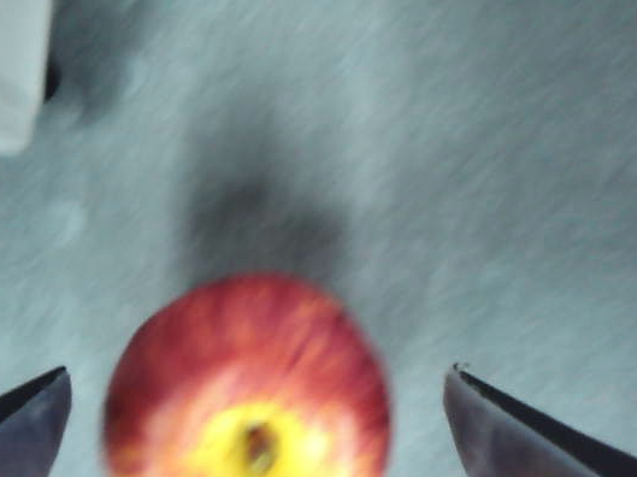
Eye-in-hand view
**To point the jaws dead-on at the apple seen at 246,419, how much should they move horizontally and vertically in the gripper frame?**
Left: 0.4 cm; down: 0.2 cm

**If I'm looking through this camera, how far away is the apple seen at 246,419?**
Approx. 12.3 cm

